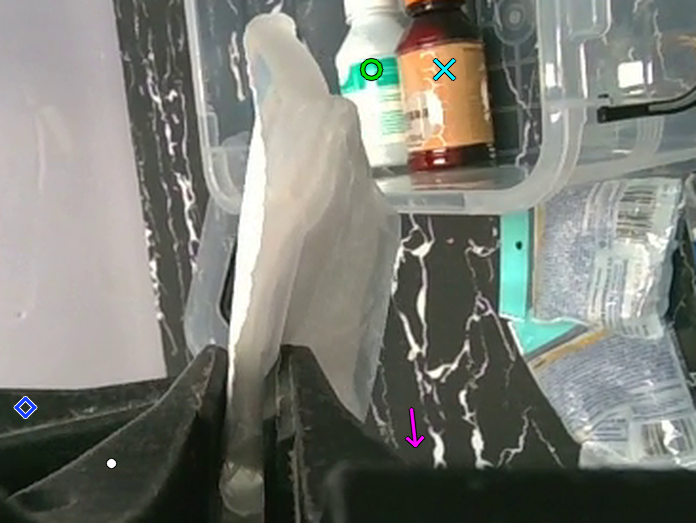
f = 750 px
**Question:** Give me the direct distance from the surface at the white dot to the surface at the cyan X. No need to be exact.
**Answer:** My estimate is 309 mm.

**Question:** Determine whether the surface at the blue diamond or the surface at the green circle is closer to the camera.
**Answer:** The surface at the blue diamond, I think.

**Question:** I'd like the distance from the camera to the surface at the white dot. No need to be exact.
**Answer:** Close to 83 mm.

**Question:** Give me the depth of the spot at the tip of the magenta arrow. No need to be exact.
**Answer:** Depth: 480 mm.

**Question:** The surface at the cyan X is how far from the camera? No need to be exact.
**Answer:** Roughly 361 mm from the viewpoint.

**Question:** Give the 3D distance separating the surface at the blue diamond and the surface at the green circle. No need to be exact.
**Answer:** Roughly 278 mm in a straight line.

